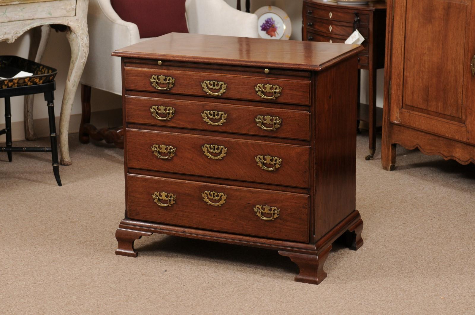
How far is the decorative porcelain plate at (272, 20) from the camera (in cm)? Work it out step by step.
Endpoints: (257, 23), (291, 23)
Actual size ≈ 21.3 cm
Size in pixels = 291 - 257 = 34 px
Focal length ≈ 1130 px
Depth = focal length × actual size / size in pixels = 1130 × 21.3 / 34 = 707.9 cm
